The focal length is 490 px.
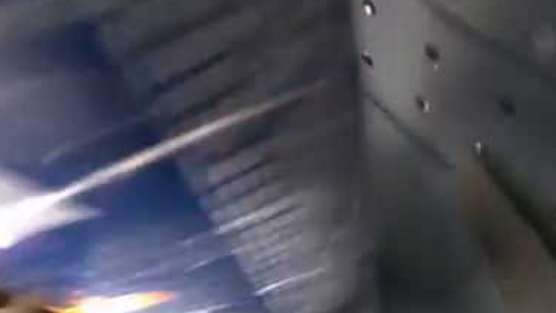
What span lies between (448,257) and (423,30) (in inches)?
2.76

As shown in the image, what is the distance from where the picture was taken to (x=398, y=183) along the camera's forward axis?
169mm

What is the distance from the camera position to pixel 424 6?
12.9 centimetres

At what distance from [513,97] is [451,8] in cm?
2.7

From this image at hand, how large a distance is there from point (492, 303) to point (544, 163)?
4.6 cm

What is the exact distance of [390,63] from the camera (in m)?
0.158

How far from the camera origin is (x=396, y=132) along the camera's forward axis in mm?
177

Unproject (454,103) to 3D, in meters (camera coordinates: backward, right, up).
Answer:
(-0.142, 0.050, 0.015)

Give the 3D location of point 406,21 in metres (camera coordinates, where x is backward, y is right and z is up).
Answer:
(-0.139, 0.036, 0.037)

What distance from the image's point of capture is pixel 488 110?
0.435 ft

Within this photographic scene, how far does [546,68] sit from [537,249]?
0.041 meters

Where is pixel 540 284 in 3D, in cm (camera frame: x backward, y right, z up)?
(-9.1, 4.9, -2.4)

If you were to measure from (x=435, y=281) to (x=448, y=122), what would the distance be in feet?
0.161

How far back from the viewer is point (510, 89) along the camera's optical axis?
12.1 cm

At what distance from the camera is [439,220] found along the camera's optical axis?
160 mm

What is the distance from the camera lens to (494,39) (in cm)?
11.6

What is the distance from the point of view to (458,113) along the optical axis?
0.471 ft
